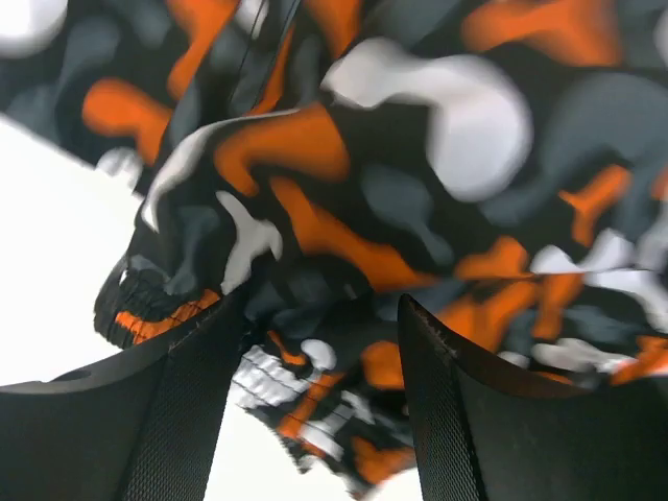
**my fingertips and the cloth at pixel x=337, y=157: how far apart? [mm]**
55 millimeters

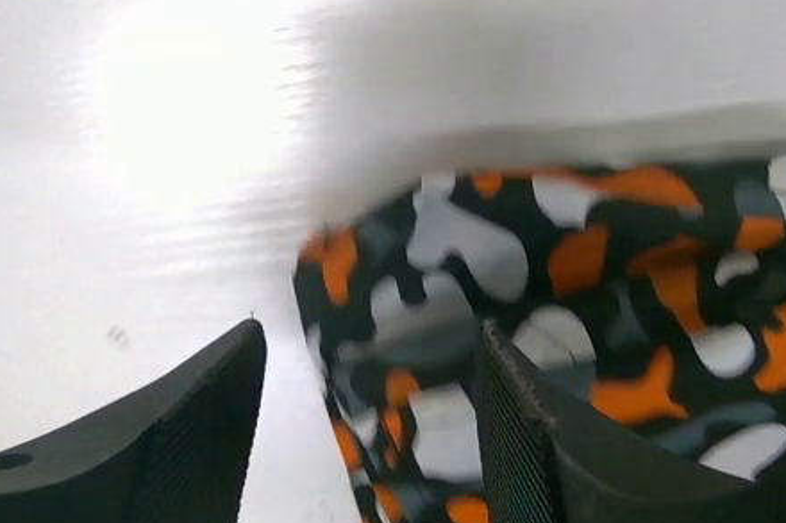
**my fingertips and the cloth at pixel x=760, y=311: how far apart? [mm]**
105 millimeters

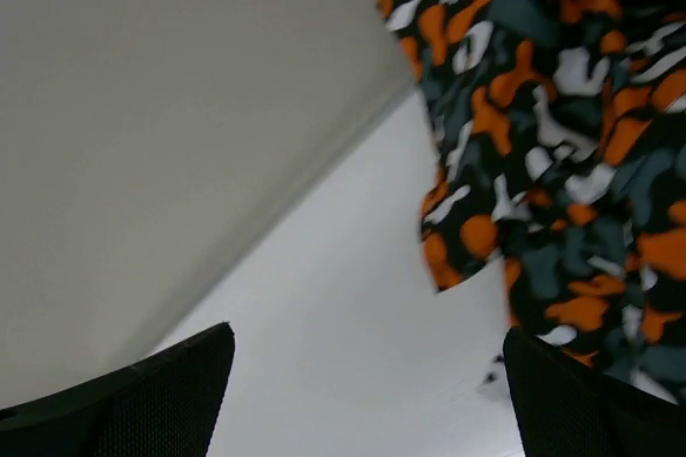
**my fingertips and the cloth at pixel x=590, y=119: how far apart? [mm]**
230 millimeters

